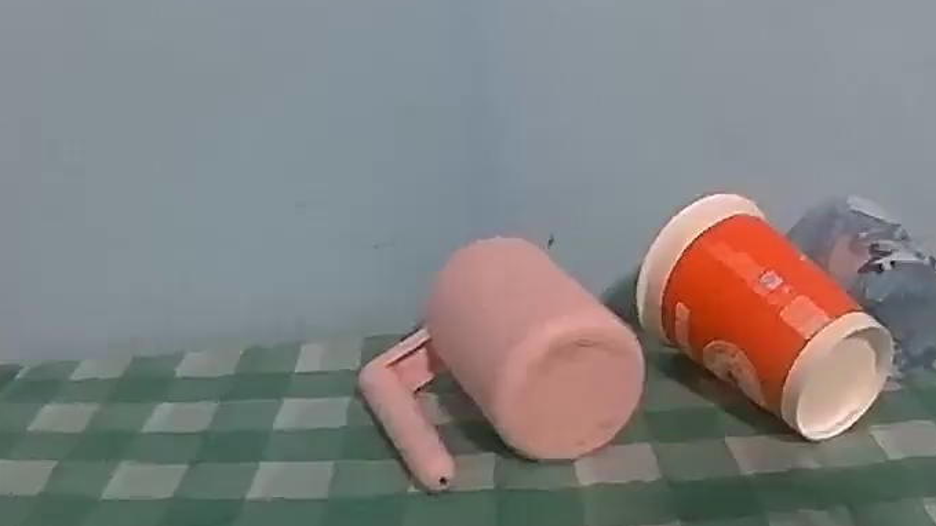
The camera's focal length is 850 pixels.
If the camera swivels sideways, in which direction, right or left, does the orange cup get centred before it is lost?
Right
Which side edge of the image is the pink mug not nearer to than the orange cup, left or right?
Right
